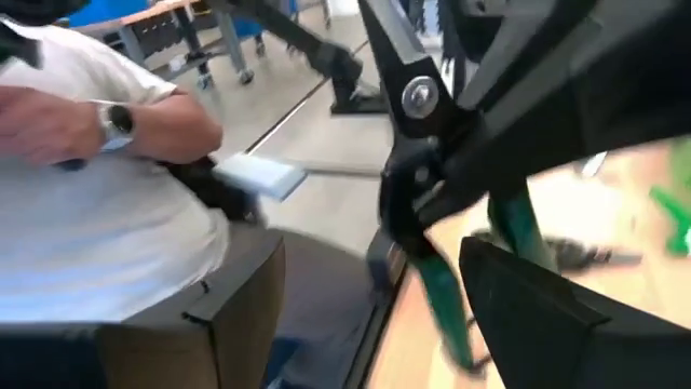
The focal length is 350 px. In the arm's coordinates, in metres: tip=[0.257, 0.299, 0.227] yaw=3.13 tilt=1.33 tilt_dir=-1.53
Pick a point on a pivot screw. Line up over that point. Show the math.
Pivot screw: pixel (420, 95)
Where the gripper would land: (377, 252)
Offset right in the image ≈ 0.019 m
Offset up in the image ≈ 0.004 m
Image right, in the arm's axes = (cos(yaw), sin(yaw)) = (cos(3.13), sin(3.13)) = (-1.000, 0.012)
Image up, in the arm's axes = (-sin(yaw), cos(yaw)) = (-0.012, -1.000)
Move = offset right * image right + offset up * image up = 0.019 * (-1.000, 0.012) + 0.004 * (-0.012, -1.000) = (-0.019, -0.004) m
New position = tip + move = (0.257, 0.299) + (-0.019, -0.004) = (0.238, 0.295) m
Distance to move = sqrt((-0.019)^2 + (-0.004)^2) = 0.019 m
Lined up to begin with (within 0.02 m)? 0.019 < 0.02, so yes
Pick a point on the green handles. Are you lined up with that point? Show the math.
Green handles: pixel (443, 297)
Where the gripper would land: (377, 252)
Offset right in the image ≈ 0.018 m
Offset up in the image ≈ -0.005 m
Image right, in the arm's axes = (cos(yaw), sin(yaw)) = (cos(3.13), sin(3.13)) = (-1.000, 0.012)
Image up, in the arm's axes = (-sin(yaw), cos(yaw)) = (-0.012, -1.000)
Move = offset right * image right + offset up * image up = 0.018 * (-1.000, 0.012) + (-0.005) * (-0.012, -1.000) = (-0.018, 0.005) m
New position = tip + move = (0.257, 0.299) + (-0.018, 0.005) = (0.239, 0.304) m
Distance to move = sqrt((-0.018)^2 + 0.005^2) = 0.019 m
Lined up (within 0.02 m)? 0.019 < 0.02, so yes
